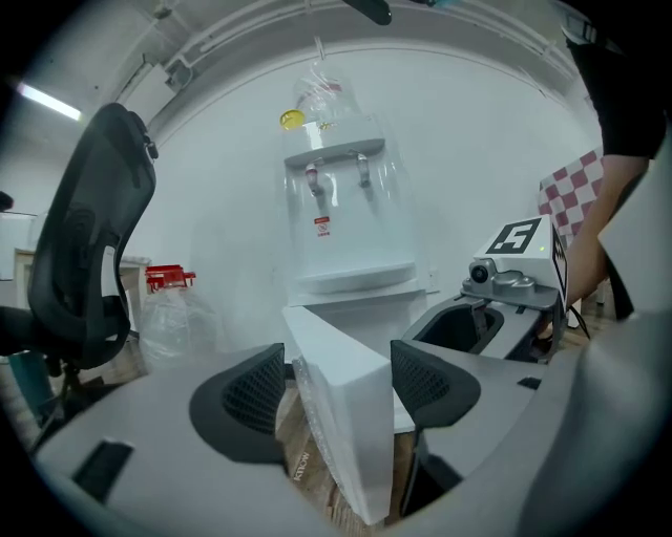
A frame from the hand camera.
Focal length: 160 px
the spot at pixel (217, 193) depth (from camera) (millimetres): 707
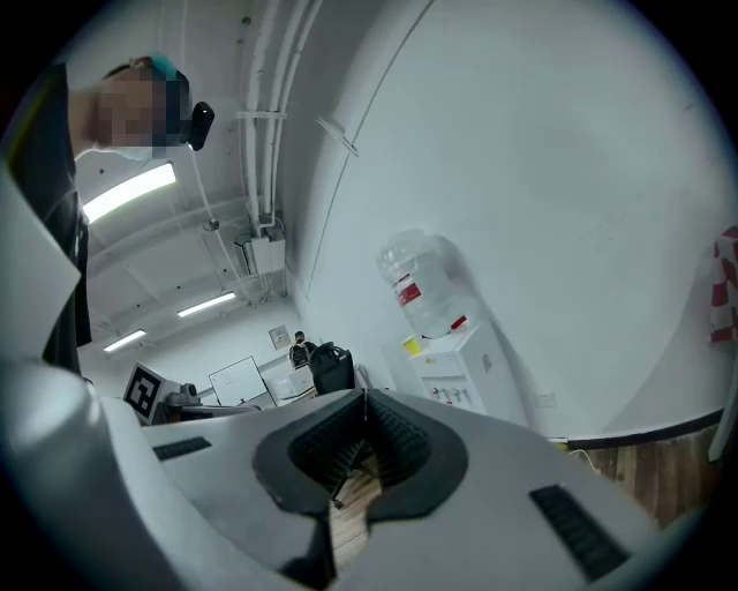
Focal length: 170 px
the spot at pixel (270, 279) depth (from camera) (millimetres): 3774
